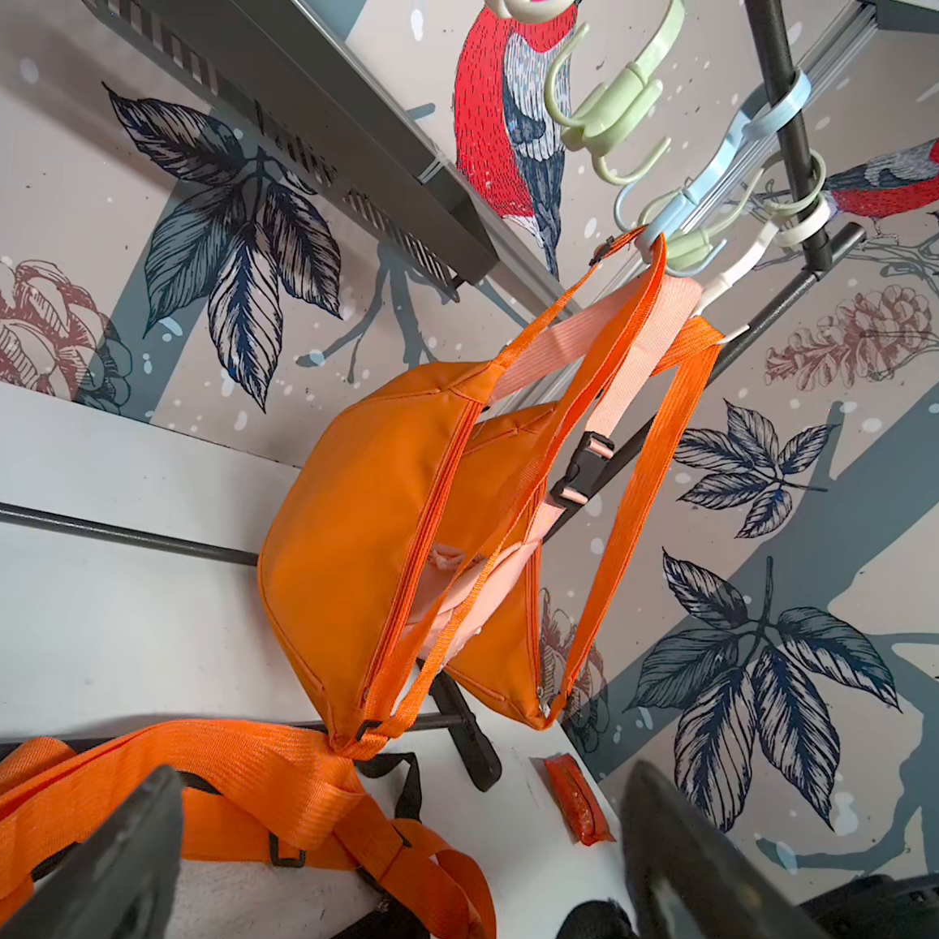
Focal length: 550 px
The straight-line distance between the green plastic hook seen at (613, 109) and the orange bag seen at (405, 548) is 12.0 inches.
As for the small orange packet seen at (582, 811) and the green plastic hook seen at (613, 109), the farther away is the small orange packet.
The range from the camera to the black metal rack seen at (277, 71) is 14.5 inches.
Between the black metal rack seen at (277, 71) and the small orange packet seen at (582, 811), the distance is 29.2 inches.
